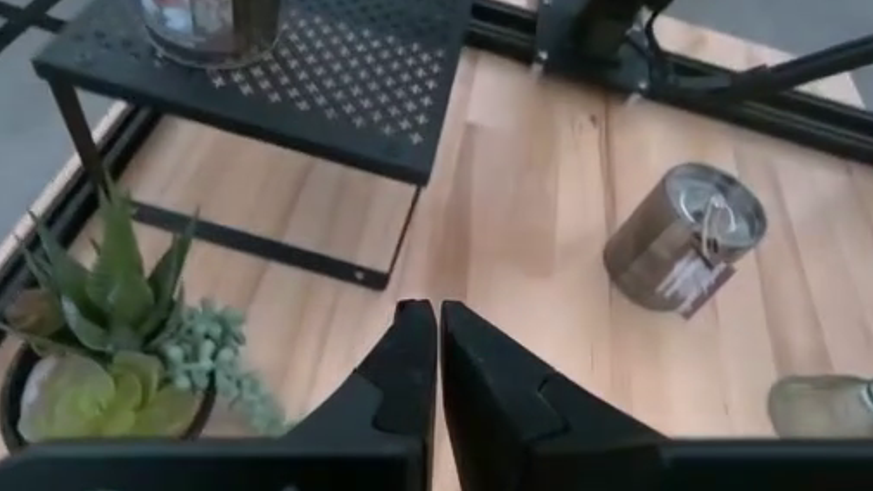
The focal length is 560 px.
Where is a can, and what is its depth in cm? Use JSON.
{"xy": [697, 225], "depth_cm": 37.0}
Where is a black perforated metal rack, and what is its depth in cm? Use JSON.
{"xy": [339, 97], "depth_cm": 31.5}
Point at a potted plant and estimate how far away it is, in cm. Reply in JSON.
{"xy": [128, 358], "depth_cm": 26.3}
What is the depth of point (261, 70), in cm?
31.7
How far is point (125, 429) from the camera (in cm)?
25.4
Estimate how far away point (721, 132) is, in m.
0.596
